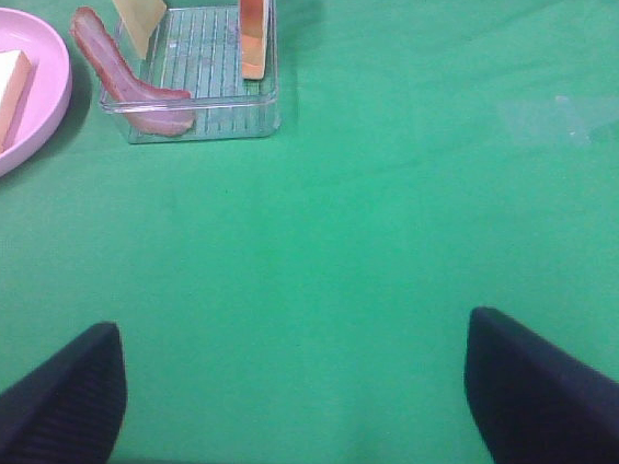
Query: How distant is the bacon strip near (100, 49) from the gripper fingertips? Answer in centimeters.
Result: approx. 33.6 centimeters
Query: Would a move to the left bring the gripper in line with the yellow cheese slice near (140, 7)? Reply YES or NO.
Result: YES
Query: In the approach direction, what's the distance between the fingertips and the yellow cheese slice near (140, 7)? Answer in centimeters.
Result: approx. 41.2 centimeters
